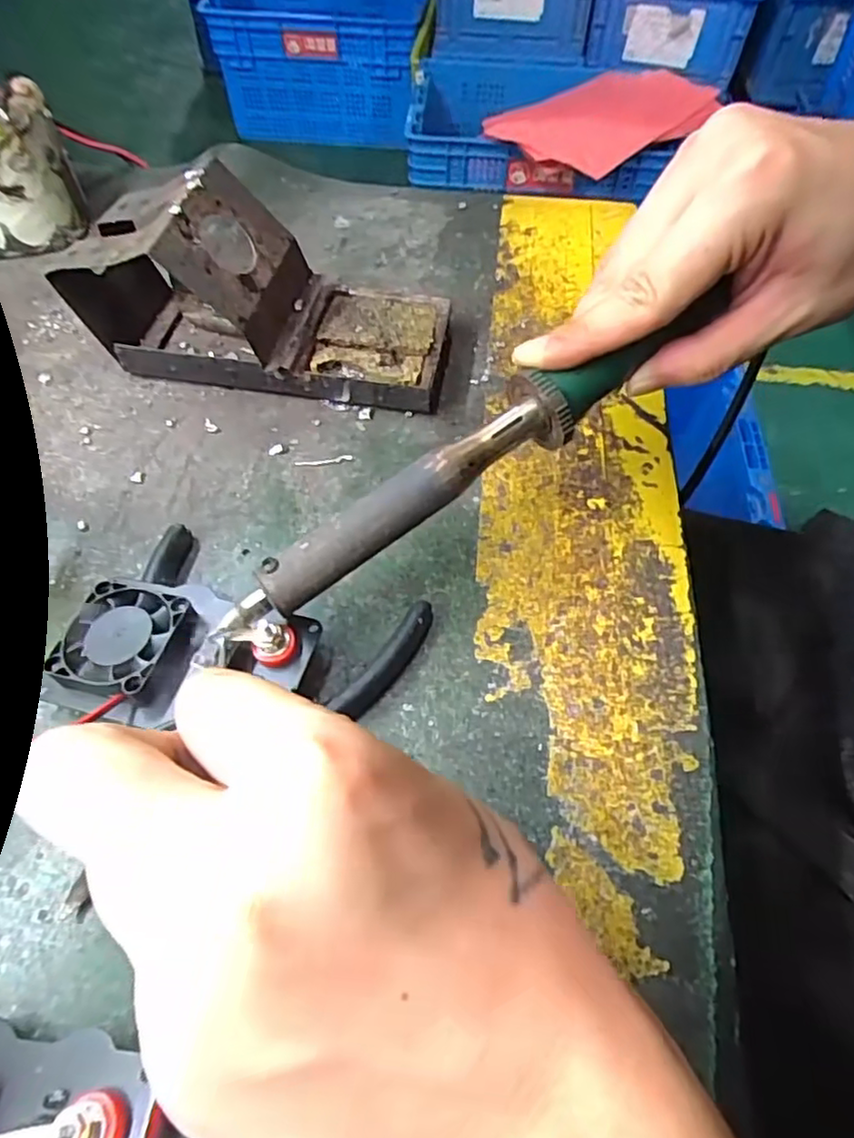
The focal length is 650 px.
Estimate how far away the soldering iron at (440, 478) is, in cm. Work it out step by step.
Edge pixels: (228, 638), (726, 276)
Physical span parallel to the image plane ≈ 22.5 cm
Span in pixels = √((726 − 228)² + (638 − 276)²) = 616 px
Distance from the camera = focal length × physical span / span in pixels = 650 × 22.5 / 616 = 23.7 cm
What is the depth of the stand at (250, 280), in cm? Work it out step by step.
Edge pixels: (108, 209), (433, 412)
Physical span parallel to the image plane ≈ 19.0 cm
Span in pixels = √((433 − 108)² + (412 − 209)²) = 383 px
Distance from the camera = focal length × physical span / span in pixels = 650 × 19.0 / 383 = 32.2 cm
